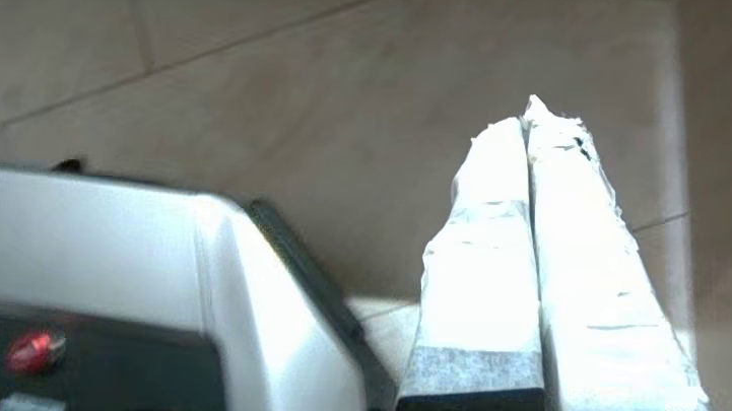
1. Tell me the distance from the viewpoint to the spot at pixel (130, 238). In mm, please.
approx. 489 millimeters
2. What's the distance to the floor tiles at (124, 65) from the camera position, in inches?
approx. 31.6 inches
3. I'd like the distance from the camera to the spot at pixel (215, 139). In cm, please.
approx. 76.6 centimeters
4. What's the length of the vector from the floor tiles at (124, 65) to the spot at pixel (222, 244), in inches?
approx. 16.6 inches
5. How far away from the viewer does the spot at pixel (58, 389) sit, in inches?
approx. 19.8 inches
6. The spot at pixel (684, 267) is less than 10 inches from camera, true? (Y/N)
N
